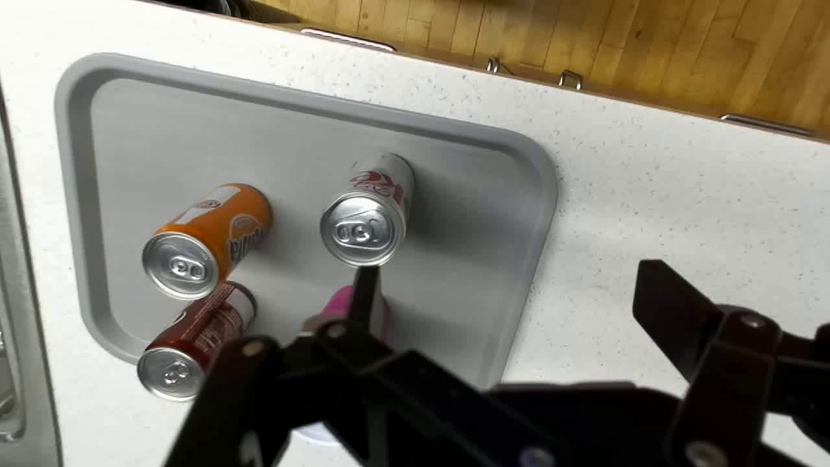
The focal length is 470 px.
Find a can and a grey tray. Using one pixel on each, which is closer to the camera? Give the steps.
Can: at (200, 245), depth: about 32.3 cm
Grey tray: at (171, 130), depth: about 39.7 cm
Depths: 32.3 < 39.7
Answer: can
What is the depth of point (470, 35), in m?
1.15
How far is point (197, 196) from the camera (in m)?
0.42
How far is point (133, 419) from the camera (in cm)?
53.7
